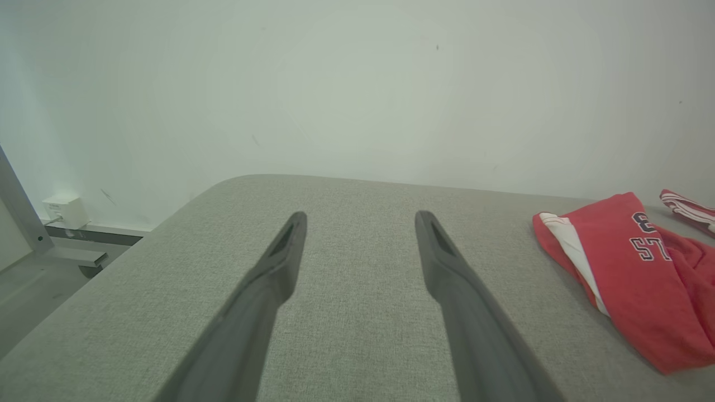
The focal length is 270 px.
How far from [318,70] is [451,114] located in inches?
12.16

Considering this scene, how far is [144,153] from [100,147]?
0.131 meters

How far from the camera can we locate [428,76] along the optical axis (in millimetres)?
575

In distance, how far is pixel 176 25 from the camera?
559 millimetres

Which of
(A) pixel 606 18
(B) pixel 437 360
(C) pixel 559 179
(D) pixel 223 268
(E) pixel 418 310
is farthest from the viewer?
(C) pixel 559 179

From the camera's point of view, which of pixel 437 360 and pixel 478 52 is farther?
pixel 478 52

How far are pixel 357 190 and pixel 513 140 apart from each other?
1.370 ft

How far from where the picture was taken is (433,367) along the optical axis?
0.207 m

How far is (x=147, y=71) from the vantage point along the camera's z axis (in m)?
0.602

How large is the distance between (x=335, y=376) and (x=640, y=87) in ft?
2.706

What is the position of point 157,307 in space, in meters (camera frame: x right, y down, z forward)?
(-0.187, 0.087, 0.243)

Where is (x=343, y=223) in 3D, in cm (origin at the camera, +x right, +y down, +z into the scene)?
(-2.1, 1.3, 36.0)

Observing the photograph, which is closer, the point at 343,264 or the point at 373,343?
the point at 373,343

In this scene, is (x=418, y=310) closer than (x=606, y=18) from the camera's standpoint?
Yes

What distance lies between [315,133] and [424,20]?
1.073 feet

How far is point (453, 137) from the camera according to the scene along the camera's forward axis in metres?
0.627

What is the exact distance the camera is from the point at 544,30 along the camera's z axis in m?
0.524

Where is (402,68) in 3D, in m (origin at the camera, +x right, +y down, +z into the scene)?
(0.092, -0.311, 0.571)

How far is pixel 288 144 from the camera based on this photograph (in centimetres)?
65.6

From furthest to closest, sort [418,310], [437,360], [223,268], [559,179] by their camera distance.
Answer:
[559,179]
[223,268]
[418,310]
[437,360]

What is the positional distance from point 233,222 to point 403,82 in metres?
0.454

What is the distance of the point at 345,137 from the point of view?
64.1 cm

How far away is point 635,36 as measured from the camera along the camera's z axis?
20.23 inches
